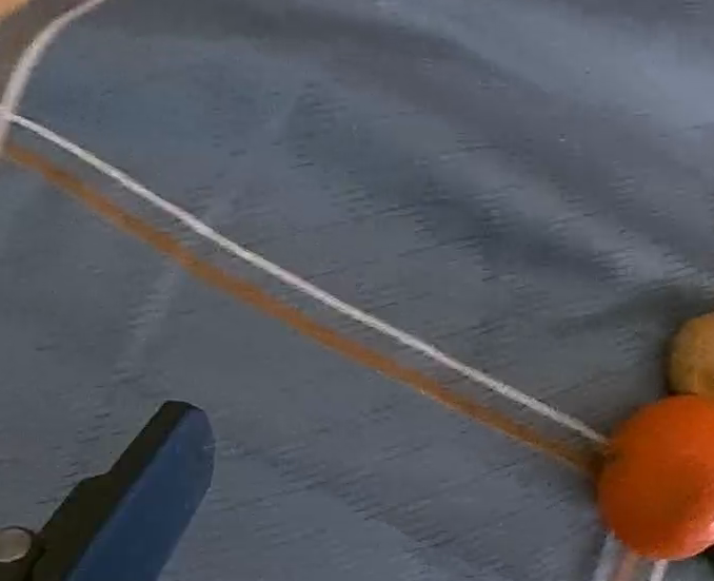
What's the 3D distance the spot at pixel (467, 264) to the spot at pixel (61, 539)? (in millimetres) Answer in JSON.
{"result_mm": 109}
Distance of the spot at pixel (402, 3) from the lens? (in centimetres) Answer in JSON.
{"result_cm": 16.2}
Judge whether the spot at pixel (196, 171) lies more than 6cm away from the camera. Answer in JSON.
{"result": true}
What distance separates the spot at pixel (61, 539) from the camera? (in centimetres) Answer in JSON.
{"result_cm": 7.4}
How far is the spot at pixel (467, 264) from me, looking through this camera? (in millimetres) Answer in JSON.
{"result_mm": 152}
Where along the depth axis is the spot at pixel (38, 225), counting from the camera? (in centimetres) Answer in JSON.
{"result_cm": 14.1}
